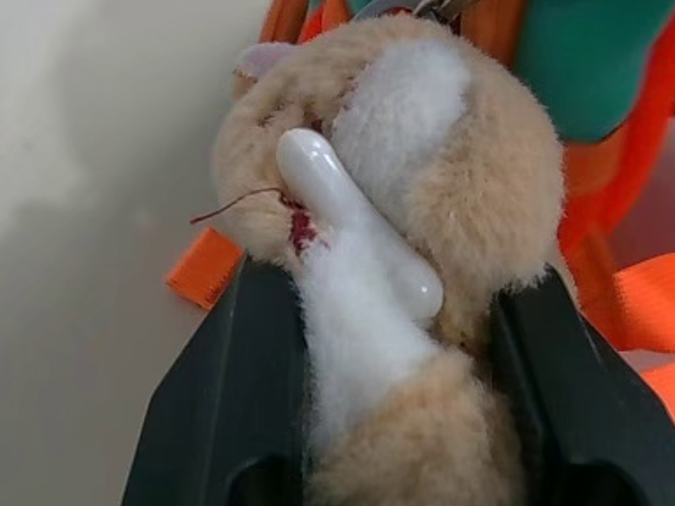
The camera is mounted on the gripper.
**Tell me how far into the scene the tan plush toy at (403, 187) sits, measured from the camera. Report lengths in centimeters.**
7.5 cm

**Looking at this photo, what's the depth of the point at (436, 0) in centimeters?**
9.7 cm

**How far does the camera sit from the point at (294, 180) in centimeters?**
7.7 cm

**Estimate the camera's range to the point at (232, 297). Report lengths in centimeters.**
7.1 cm

**Quick one: depth of the point at (459, 118) in centimeters?**
7.7 cm

**What's the as-the-crow-flies distance from the point at (294, 180) to the tan plush toy at (403, 187) in centimeters?**
1.2 cm

**What is the distance between the camera and the point at (450, 195) in centimeters?**
7.2 cm

**What distance separates the point at (449, 78) from the camera in centimeters?**
7.8 cm

